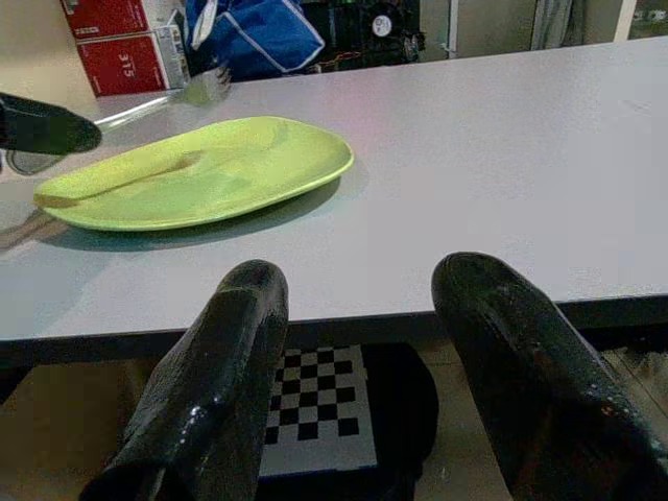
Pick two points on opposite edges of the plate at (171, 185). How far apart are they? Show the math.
Real size ~ 19.7 cm
Endpoints: (63, 220), (335, 135)
Size in pixels = sqrt((335 - 63)**2 + (220 - 135)**2) = 285 px
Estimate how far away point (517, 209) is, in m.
0.234
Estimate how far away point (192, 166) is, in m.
0.349
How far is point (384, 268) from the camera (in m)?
0.198
